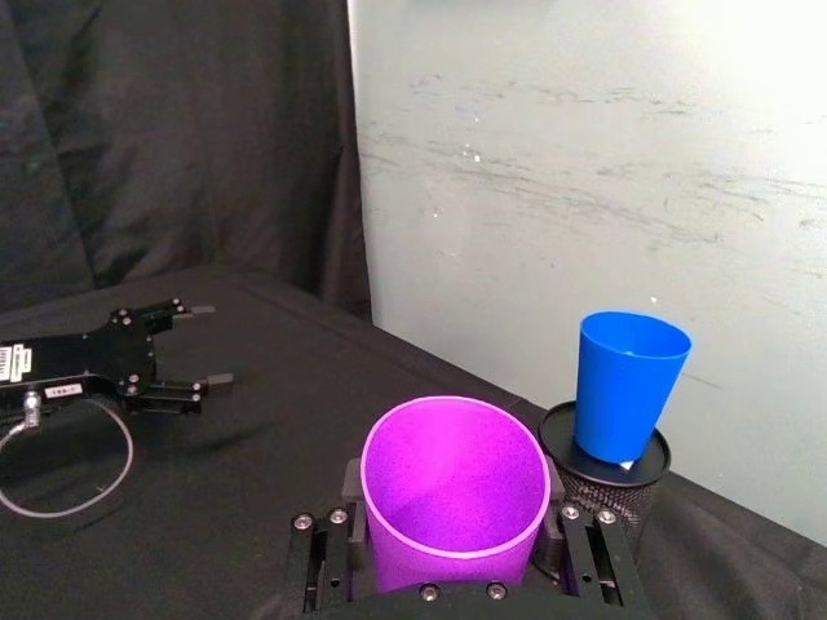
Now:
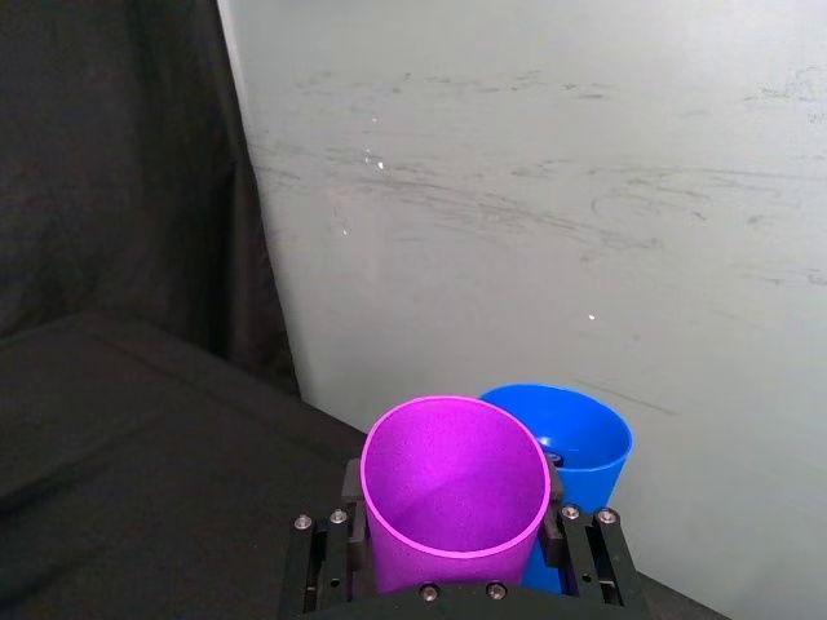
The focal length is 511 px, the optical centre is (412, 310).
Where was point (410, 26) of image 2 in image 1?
[520, 42]
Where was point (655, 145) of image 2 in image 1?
[726, 156]
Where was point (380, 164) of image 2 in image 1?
[476, 158]
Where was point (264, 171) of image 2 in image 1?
[366, 157]
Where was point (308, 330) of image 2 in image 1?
[387, 300]
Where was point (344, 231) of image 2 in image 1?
[434, 214]
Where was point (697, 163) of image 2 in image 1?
[760, 173]
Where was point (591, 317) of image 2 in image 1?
[653, 299]
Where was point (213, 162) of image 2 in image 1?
[327, 145]
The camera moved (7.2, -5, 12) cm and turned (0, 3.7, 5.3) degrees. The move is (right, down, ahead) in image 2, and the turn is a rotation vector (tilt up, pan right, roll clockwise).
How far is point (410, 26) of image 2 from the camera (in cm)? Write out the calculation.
Same point in image 1: (520, 42)
Lens distortion: small
With the camera's turn undone = (520, 42) rotated by (0, -3.7, -5.3) degrees = (461, 37)
Shift in x = 461 - 410 = 51 px
Pixels from centre = 461 - 412 = 49 px
Depth = (focal length * move right - pixels from centre * move ahead) / shift = (511 * 7.2 - 49 * 12) / 51 = (3679.2 - 588) / 51 = 3091.2 / 51 = 60.6 cm
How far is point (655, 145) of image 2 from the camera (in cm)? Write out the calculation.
Same point in image 1: (726, 156)
Lens distortion: small
With the camera's turn undone = (726, 156) rotated by (0, -3.7, -5.3) degrees = (668, 136)
Shift in x = 668 - 655 = 13 px
Pixels from centre = 668 - 412 = 256 px
Depth = (focal length * move right - pixels from centre * move ahead) / shift = (511 * 7.2 - 256 * 12) / 13 = (3679.2 - 3072) / 13 = 607.2 / 13 = 46.7 cm
